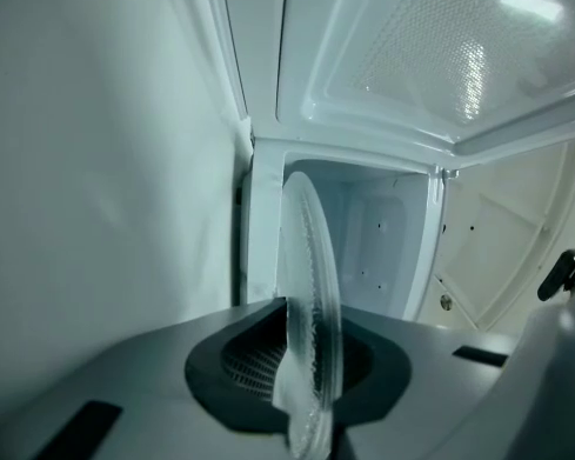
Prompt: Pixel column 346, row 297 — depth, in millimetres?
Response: about 403 mm

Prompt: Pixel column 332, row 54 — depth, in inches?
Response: about 2.3 in

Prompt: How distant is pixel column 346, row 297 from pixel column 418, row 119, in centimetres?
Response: about 39.2 cm

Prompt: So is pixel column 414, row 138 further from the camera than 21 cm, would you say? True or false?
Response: false

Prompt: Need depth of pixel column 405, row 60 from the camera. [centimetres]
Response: about 5.4 cm

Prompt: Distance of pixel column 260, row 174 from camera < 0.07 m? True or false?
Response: false

